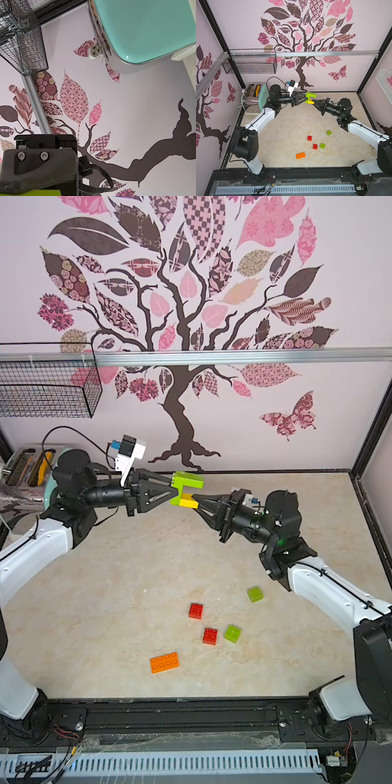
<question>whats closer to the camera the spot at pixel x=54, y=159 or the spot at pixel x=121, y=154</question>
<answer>spot at pixel x=54, y=159</answer>
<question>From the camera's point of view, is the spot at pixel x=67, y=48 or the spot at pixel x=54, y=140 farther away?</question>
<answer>spot at pixel x=67, y=48</answer>
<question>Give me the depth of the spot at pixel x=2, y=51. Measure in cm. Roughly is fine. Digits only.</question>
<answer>68</answer>
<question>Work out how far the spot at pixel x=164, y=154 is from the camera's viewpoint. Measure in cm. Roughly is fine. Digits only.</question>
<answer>75</answer>
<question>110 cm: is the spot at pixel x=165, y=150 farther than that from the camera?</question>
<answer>no</answer>
